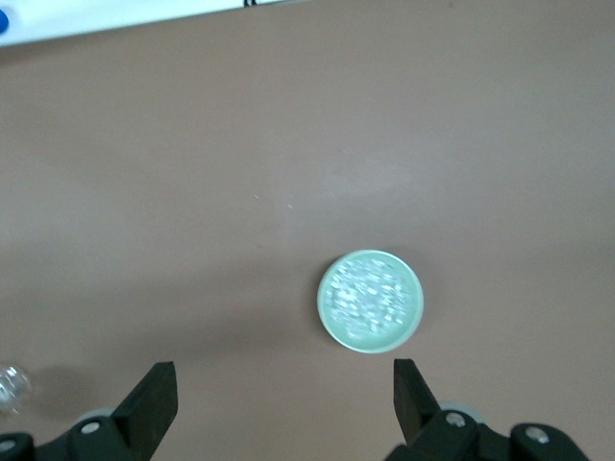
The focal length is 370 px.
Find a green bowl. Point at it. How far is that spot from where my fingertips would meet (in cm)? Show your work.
Where the fingertips would meet: pixel (285, 367), depth ~ 16.4 cm
Green bowl: pixel (357, 290), depth ~ 51.1 cm
Forward = object depth - fingertip depth = 51.1 - 16.4 = 34.7 cm
Right of the fingertips ~ 7.7 cm
Down from the fingertips ~ 2.1 cm
Straight-line distance = sqrt(forward**2 + right**2 + down**2) = sqrt(34.7**2 + 7.7**2 + 2.1**2) = 35.6 cm
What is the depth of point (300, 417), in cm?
54.1
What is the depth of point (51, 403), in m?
0.542
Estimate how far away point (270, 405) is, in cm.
54.1
